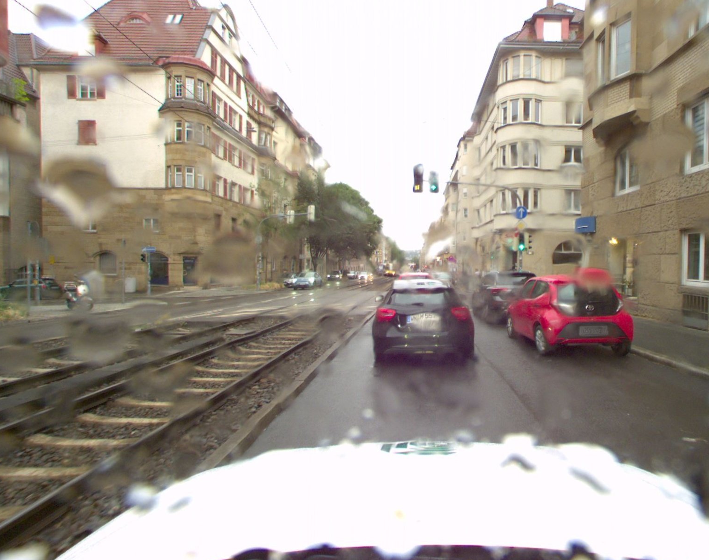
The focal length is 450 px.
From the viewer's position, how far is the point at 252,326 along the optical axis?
14.2 m

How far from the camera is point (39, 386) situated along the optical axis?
22.8ft

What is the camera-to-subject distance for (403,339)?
7309mm

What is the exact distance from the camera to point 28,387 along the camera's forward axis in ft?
22.4

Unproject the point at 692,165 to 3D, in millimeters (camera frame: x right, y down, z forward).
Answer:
(8572, -2871, 10338)

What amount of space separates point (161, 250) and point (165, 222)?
7.01 feet

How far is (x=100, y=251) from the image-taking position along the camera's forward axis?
36243 millimetres

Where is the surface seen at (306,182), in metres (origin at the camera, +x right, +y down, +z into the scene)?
(-5.53, -11.78, 56.23)

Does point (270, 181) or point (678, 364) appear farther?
point (270, 181)

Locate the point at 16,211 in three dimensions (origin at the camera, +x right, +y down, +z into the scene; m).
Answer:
(-25.64, -5.28, 38.33)

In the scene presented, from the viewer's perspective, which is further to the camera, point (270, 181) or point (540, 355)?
point (270, 181)

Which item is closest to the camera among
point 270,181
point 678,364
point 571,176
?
point 678,364

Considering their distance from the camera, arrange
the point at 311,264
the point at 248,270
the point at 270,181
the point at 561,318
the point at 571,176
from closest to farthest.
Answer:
1. the point at 561,318
2. the point at 571,176
3. the point at 270,181
4. the point at 248,270
5. the point at 311,264

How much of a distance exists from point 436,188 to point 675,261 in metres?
11.4

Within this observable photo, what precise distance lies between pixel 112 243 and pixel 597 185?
33531mm

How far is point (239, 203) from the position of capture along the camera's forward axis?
43.1 metres

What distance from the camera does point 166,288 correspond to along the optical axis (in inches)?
1410

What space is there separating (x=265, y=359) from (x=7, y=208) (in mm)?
38107

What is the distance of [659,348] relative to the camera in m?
7.44

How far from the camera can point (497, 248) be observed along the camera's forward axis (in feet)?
99.2

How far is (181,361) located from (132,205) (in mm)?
31486

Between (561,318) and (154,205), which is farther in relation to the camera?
(154,205)

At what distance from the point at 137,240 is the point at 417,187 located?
19.7 m
